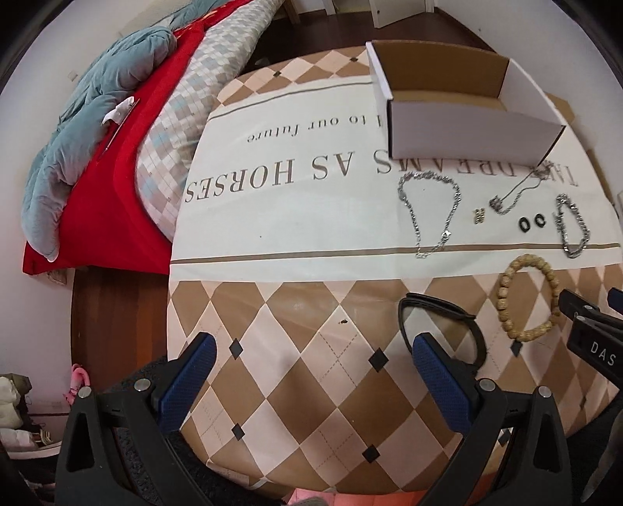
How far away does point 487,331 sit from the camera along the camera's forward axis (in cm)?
14.4

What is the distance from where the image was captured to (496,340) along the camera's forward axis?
14.0 cm

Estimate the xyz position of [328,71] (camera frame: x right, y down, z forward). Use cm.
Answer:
(2.1, -27.3, 25.8)

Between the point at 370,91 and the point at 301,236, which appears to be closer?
the point at 301,236

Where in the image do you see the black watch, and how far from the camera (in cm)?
(440, 316), 15.8 cm

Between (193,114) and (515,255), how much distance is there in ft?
1.65

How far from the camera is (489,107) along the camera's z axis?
0.368ft

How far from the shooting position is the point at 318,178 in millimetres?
213

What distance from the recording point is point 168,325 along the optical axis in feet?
0.72

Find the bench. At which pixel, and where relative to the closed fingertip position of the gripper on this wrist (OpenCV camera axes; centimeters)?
(272, 311), offset (-3.3, 0.5, 6.1)

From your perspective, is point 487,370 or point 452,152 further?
point 452,152

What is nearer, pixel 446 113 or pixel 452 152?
pixel 446 113

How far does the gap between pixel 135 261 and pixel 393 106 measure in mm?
636

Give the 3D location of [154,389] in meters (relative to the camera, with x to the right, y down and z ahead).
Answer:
(-0.055, 0.043, 0.061)

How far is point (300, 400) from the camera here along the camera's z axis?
0.17 meters

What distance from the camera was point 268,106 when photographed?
26.4cm

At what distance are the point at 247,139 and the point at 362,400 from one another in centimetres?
29.9

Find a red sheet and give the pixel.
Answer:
[116, 155]

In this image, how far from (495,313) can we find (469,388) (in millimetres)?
121

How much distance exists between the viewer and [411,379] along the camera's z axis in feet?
0.50
